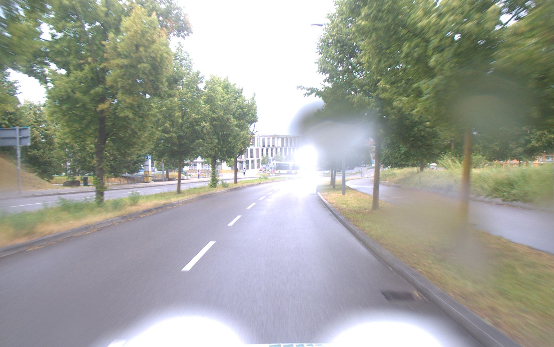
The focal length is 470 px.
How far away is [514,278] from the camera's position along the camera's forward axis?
6104 mm

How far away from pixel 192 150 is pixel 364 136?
15.1 metres

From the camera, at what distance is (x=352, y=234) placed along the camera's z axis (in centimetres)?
1152

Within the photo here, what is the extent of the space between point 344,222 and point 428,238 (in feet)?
15.7

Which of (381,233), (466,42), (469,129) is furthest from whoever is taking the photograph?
(381,233)

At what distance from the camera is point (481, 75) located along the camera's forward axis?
621cm

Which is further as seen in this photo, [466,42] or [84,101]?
[84,101]

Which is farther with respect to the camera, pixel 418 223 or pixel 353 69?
pixel 353 69

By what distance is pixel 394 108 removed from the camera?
13681 millimetres

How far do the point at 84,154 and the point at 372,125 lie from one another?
37.1 meters

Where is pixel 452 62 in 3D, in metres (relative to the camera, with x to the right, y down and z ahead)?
(2.41, -1.46, 6.58)

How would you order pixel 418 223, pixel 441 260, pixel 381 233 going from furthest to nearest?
pixel 418 223 > pixel 381 233 > pixel 441 260

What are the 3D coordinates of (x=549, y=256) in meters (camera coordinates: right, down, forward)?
(4.23, 1.28, 7.35)

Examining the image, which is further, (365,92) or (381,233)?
(365,92)

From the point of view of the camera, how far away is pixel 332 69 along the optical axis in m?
14.7

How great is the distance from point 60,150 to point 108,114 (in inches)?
1441

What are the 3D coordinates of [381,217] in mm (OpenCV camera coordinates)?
(2984, 1327, 13850)

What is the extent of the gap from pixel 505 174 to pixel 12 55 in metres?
16.7

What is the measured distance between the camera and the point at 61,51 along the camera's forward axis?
15.7 meters

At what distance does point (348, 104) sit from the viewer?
15.8 metres

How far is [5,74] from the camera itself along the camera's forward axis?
29.1ft

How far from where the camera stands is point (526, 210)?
1402 cm

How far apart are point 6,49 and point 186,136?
56.9 feet
